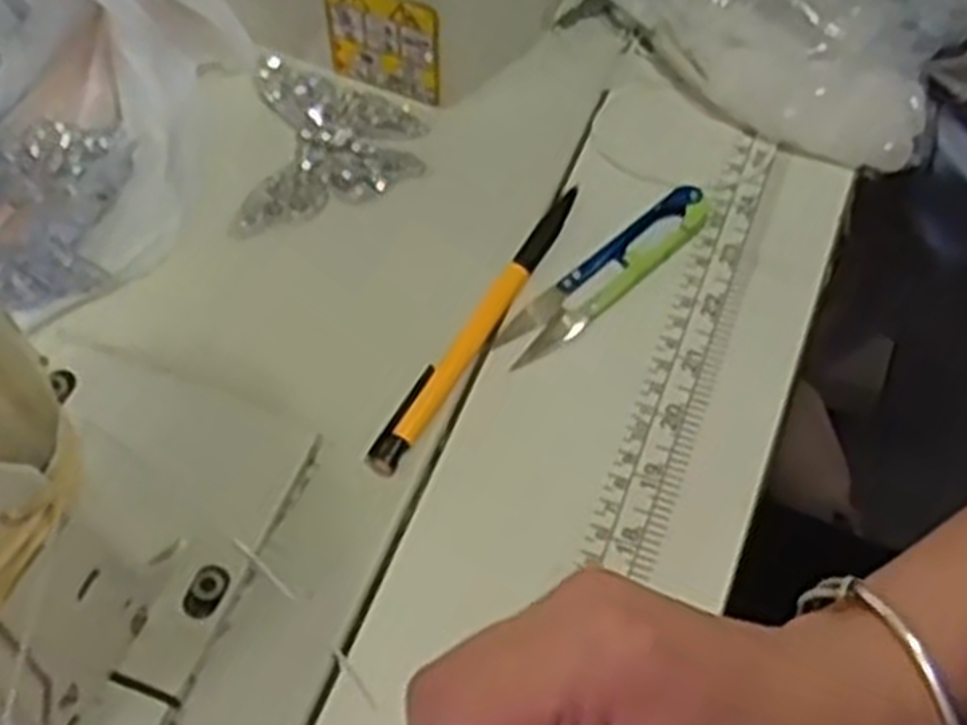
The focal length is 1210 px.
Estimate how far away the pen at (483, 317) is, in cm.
46.5
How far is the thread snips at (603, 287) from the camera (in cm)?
48.1
